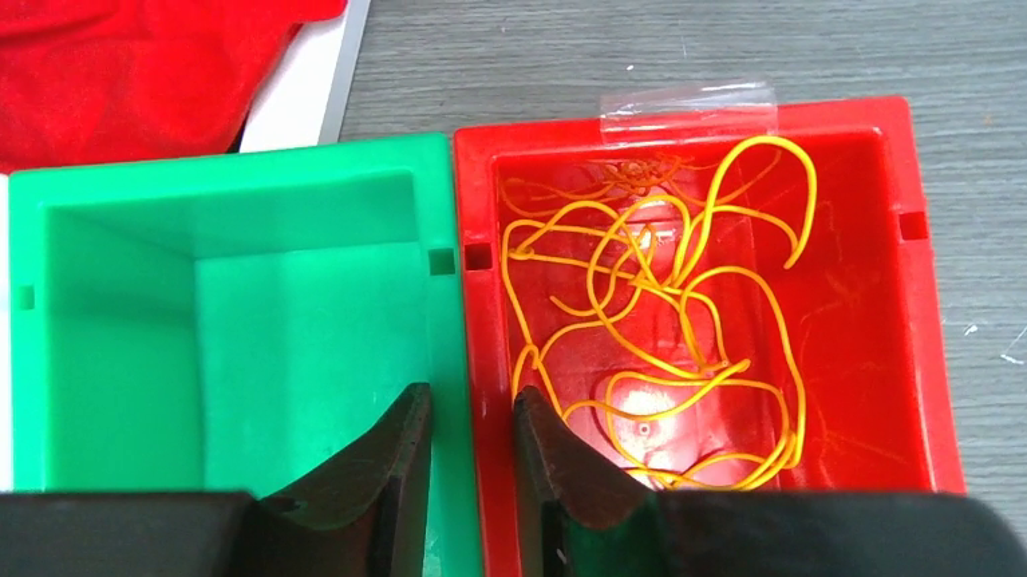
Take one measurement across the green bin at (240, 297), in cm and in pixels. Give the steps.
Physical span ≈ 11.9 cm
Edges: (15, 420), (468, 386)
Span in pixels = sqrt((468 - 15)^2 + (420 - 386)^2) = 454 px
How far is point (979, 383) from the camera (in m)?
0.217
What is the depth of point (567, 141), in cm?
15.6
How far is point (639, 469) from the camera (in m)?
0.212
